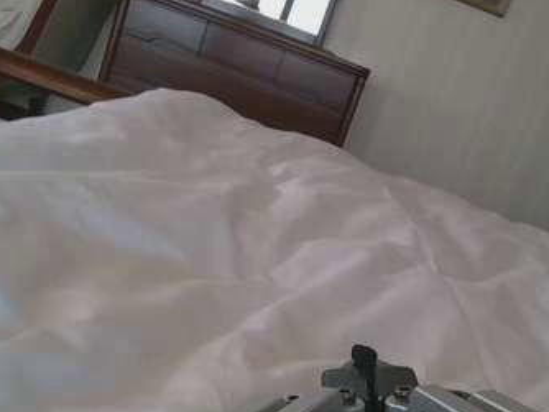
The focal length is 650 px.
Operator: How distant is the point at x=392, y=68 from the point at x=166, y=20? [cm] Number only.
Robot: 121.8
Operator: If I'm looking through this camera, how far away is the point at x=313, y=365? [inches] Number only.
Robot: 14.9
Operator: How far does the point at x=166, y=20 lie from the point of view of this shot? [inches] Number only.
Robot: 116.9
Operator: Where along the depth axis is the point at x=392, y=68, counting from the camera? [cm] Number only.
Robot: 346.9
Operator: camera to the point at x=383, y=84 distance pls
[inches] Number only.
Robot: 137.3
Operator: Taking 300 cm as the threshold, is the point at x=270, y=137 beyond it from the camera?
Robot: No.
